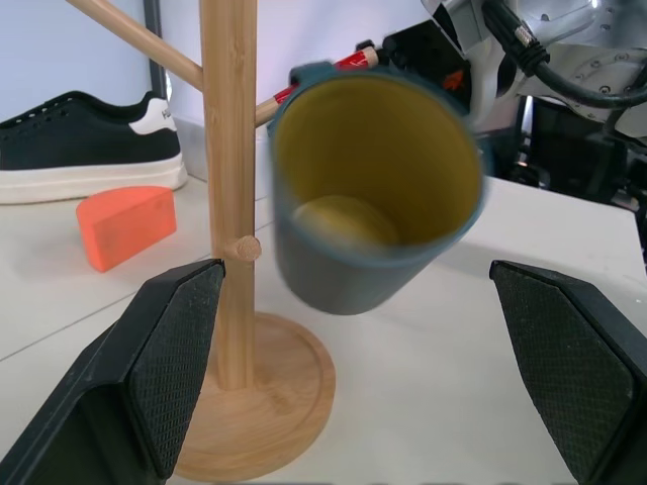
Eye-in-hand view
Depth comparison between the orange wedge at (125, 223) and the spot at pixel (29, 152): which is farther? Reply in plain English. -> The spot at pixel (29, 152) lies farther out.
Could you check if the spot at pixel (137, 160) is closer to the camera than 30cm? Yes or no? -> No
What's the distance from my viewpoint to the spot at pixel (72, 340)? (in cm) Reply in plain English. -> That's 28.1cm.
